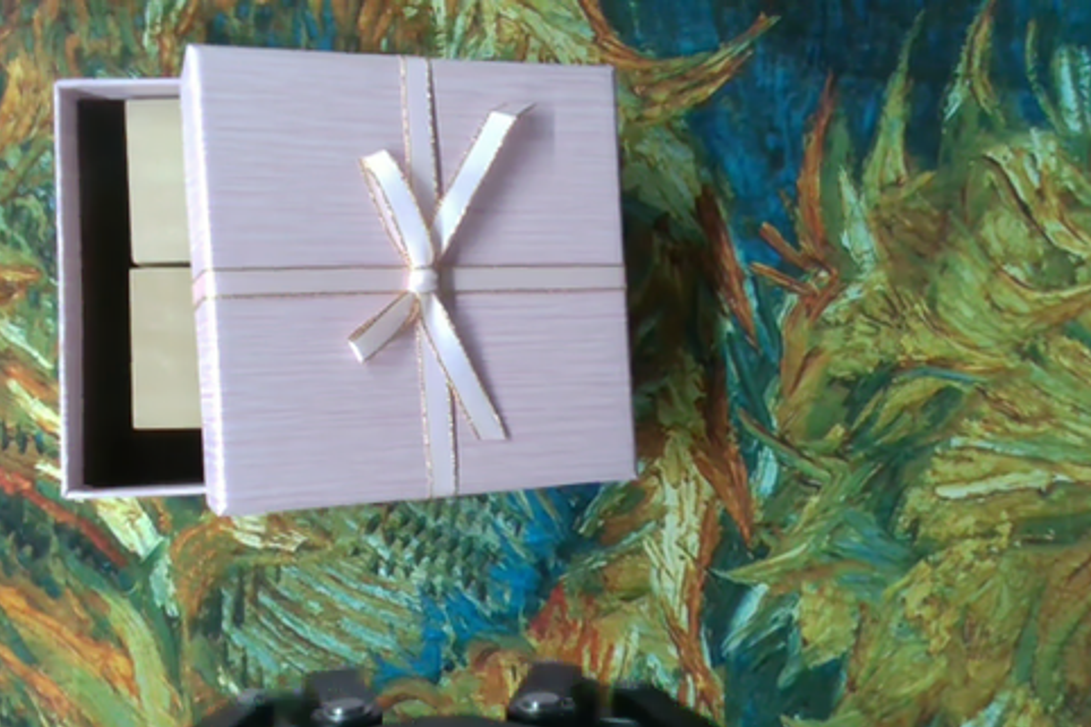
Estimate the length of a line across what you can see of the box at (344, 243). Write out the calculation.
Actual size ~ 14.8 cm
Edges: (340, 54), (350, 502)
Size in the image = sqrt((350 - 340)**2 + (502 - 54)**2) = 448 px
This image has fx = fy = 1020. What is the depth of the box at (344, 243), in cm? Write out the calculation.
Distance from the camera = focal length * actual size / size in the image = 1020 * 14.8 / 448 = 33.7 cm
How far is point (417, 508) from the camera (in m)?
0.422
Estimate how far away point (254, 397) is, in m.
0.328
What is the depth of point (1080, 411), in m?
0.425
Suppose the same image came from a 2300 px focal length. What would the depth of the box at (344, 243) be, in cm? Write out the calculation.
Distance from the camera = focal length * actual size / size in the image = 2300 * 14.8 / 448 = 76.0 cm
